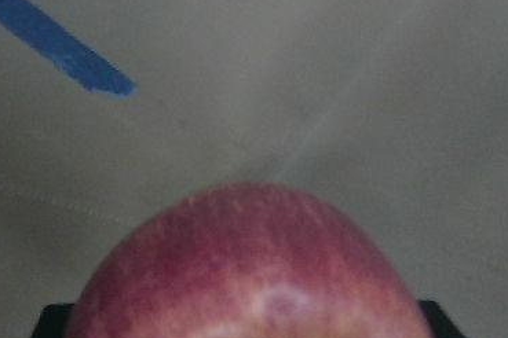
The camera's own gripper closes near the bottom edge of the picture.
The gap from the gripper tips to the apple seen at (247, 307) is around 0.044 metres.
